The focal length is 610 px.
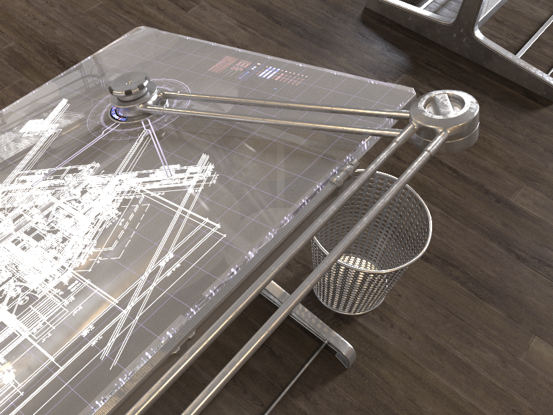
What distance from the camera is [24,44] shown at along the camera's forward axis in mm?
2615

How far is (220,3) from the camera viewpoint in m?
2.86

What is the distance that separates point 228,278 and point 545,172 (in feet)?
5.86

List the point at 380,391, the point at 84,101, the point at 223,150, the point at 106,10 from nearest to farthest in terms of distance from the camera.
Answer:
1. the point at 223,150
2. the point at 84,101
3. the point at 380,391
4. the point at 106,10

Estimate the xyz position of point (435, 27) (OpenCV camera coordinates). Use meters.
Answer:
(0.71, -0.81, 2.71)

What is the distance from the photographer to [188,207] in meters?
1.09

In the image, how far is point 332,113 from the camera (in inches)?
47.1

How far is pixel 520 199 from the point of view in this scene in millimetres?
2244

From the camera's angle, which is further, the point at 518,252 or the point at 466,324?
the point at 518,252

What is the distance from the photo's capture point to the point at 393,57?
269 cm

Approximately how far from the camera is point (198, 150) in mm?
1218

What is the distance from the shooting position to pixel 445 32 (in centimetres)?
270

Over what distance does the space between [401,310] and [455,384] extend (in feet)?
0.90

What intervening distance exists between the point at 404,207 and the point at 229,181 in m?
1.20

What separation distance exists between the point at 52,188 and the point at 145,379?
21.3 inches

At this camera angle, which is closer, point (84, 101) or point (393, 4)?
point (84, 101)

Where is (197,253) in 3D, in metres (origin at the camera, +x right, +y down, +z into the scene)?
(-0.13, 0.07, 1.00)

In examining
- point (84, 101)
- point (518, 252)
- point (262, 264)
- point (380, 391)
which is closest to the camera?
point (262, 264)

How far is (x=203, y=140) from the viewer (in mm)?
1243

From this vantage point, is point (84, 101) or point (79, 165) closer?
point (79, 165)

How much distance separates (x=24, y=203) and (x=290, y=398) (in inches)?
37.6

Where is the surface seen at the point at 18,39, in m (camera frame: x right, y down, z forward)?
(-1.12, -0.73, 2.63)

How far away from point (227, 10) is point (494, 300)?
1757mm
